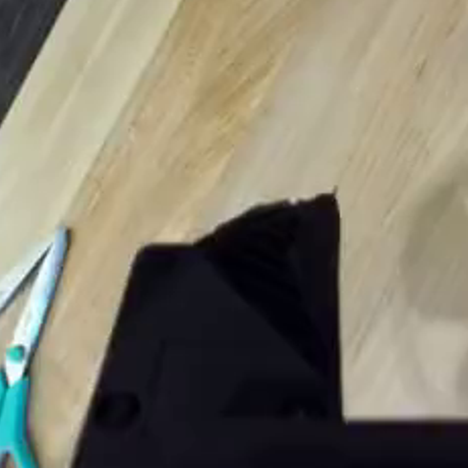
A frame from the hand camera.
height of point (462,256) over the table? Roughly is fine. ~0 inches
